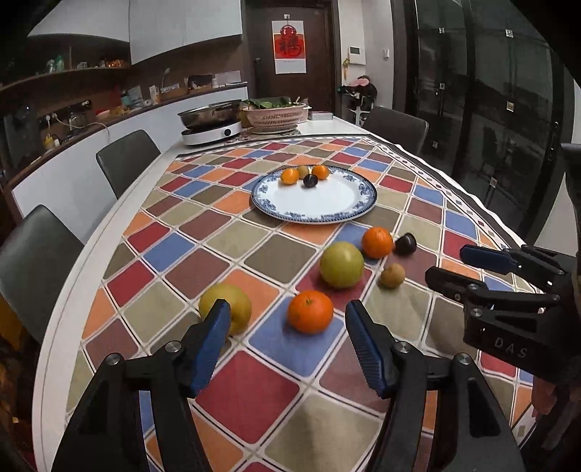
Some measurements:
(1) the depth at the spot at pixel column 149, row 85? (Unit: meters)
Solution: 1.412 meters
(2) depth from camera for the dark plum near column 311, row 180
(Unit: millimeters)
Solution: 391 millimeters
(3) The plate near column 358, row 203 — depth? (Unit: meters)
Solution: 0.341 meters
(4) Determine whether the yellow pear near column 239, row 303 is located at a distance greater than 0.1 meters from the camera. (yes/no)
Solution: yes
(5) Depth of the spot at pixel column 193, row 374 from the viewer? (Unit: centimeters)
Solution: 6.5 centimeters
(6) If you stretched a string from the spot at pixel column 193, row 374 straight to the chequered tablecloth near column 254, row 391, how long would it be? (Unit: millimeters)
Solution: 117 millimeters
